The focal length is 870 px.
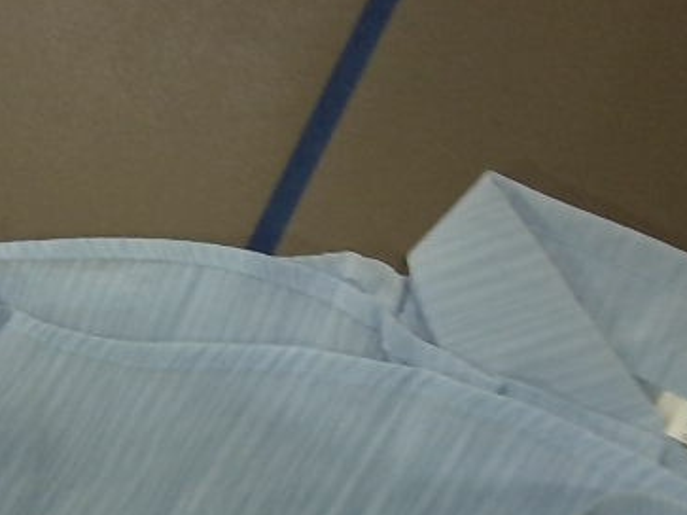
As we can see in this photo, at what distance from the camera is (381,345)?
0.28 metres

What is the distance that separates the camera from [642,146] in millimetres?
285

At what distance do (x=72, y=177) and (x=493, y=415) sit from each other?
0.17 meters

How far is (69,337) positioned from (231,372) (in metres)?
0.06

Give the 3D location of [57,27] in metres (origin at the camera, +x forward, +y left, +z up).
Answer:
(0.322, 0.105, 0.085)

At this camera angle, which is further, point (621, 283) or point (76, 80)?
point (76, 80)

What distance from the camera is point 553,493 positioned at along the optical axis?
27.0cm

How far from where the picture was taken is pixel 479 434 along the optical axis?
0.28 metres

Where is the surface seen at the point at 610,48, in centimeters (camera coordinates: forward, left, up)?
(29.1, -8.4, 6.6)

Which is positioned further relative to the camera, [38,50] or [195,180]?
[38,50]

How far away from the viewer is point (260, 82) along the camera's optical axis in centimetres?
30.1

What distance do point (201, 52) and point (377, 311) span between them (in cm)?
10.9

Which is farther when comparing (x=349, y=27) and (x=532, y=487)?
(x=349, y=27)

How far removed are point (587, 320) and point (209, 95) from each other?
0.14 m

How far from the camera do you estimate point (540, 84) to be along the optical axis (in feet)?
0.96

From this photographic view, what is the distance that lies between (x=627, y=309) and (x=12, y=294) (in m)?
0.21

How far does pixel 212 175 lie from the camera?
299mm

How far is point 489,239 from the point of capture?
0.28 metres

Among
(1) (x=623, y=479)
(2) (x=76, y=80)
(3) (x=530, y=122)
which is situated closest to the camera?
(1) (x=623, y=479)

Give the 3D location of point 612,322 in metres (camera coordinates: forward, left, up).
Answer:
(0.275, -0.082, -0.020)

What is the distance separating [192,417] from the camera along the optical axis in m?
0.29

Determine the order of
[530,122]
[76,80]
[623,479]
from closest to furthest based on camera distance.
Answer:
1. [623,479]
2. [530,122]
3. [76,80]
